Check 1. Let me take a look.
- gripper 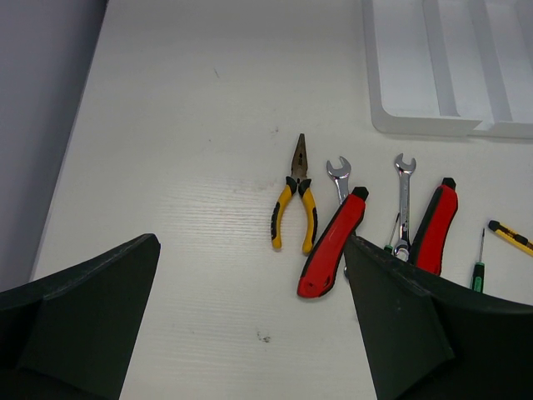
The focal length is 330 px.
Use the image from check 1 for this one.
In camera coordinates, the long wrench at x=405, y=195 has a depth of forty-three centimetres.
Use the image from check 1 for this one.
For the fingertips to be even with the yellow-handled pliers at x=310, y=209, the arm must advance seventeen centimetres.
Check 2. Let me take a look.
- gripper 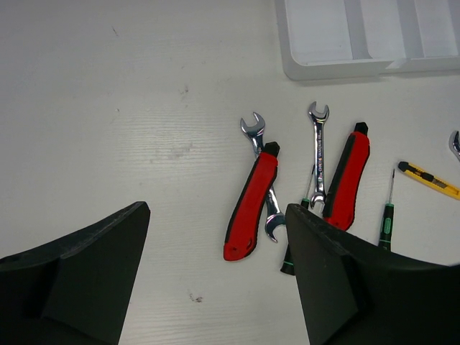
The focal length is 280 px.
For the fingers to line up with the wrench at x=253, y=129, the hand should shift four centimetres to the right.
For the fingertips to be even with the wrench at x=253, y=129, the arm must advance twenty-one centimetres.
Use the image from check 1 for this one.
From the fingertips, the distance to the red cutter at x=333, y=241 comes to twenty-five centimetres.
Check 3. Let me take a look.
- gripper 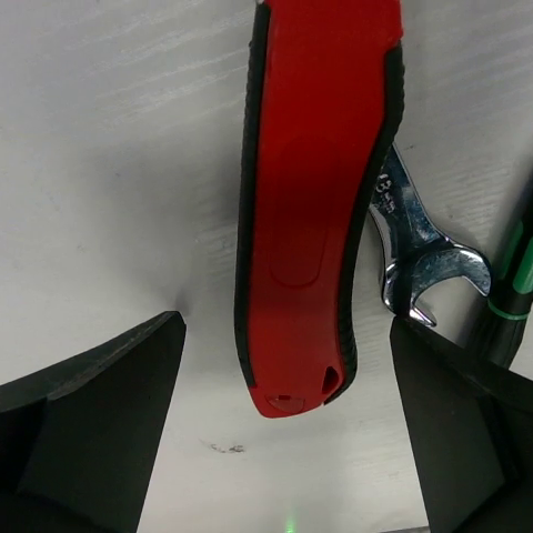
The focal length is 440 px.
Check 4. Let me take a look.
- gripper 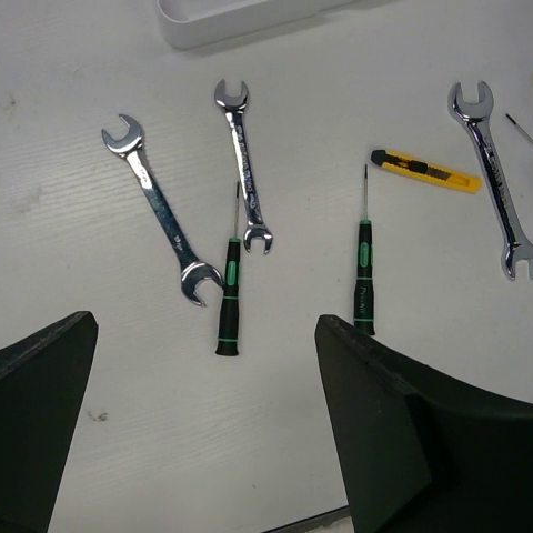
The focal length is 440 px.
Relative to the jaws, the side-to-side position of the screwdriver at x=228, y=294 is one centimetre to the right.
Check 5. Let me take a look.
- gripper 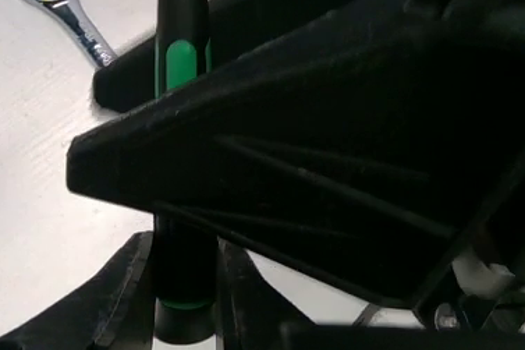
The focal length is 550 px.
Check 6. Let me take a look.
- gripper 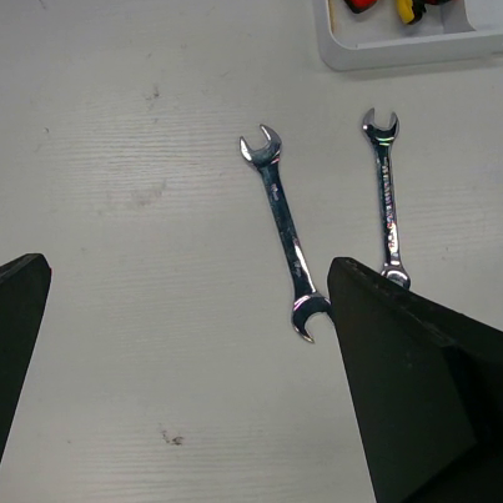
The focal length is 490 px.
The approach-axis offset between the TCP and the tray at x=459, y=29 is twenty-six centimetres.
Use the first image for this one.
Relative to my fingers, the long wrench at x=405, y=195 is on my right.
